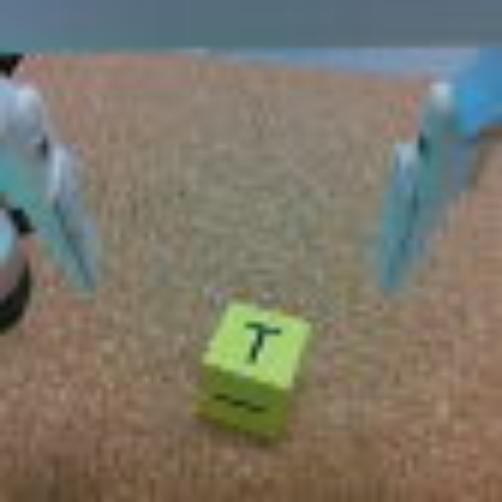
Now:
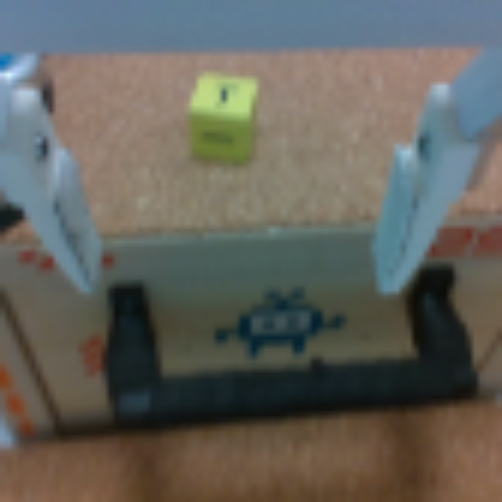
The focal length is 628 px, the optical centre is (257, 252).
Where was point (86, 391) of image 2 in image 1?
out of view
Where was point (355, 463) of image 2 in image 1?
out of view
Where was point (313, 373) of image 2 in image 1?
out of view
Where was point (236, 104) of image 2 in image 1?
[273, 366]
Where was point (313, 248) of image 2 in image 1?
out of view
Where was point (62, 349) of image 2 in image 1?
out of view
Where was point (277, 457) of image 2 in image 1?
out of view
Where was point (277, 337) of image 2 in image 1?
out of view
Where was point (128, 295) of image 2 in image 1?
out of view
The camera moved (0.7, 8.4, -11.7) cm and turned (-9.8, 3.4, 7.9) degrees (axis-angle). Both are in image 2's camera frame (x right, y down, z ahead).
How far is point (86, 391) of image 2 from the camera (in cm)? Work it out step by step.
Match in image 1: out of view, so can't triangulate
Depth: about 46.1 cm
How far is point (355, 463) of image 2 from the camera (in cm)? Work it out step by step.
Match in image 1: out of view, so can't triangulate
Depth: about 48.6 cm
